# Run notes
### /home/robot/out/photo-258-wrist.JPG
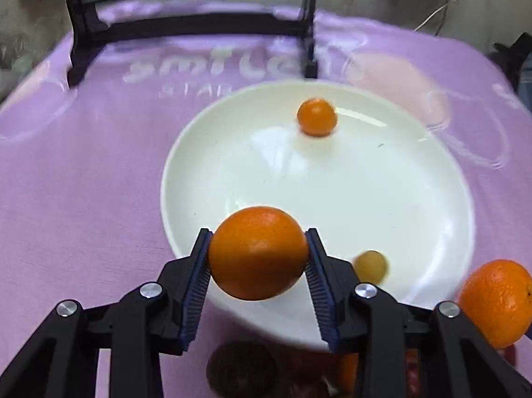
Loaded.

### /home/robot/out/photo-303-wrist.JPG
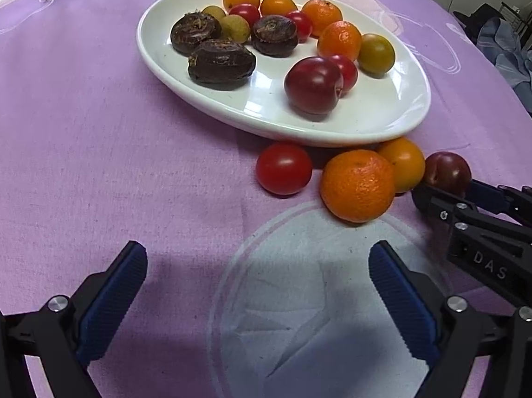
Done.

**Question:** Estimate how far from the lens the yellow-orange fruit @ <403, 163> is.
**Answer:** about 0.163 metres

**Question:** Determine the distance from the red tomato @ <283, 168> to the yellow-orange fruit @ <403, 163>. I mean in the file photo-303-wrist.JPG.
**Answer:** about 0.078 metres

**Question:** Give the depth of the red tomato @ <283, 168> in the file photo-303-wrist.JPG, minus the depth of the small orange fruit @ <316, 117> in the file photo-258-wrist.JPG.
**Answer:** -0.113 metres

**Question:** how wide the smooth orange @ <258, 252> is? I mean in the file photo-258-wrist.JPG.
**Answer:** about 0.038 metres

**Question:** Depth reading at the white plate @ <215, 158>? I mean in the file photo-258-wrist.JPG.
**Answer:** about 0.249 metres

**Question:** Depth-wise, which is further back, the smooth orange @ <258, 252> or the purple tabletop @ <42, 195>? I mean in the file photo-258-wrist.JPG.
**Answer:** the purple tabletop

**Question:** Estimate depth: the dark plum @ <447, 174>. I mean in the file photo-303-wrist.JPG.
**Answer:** about 0.163 metres

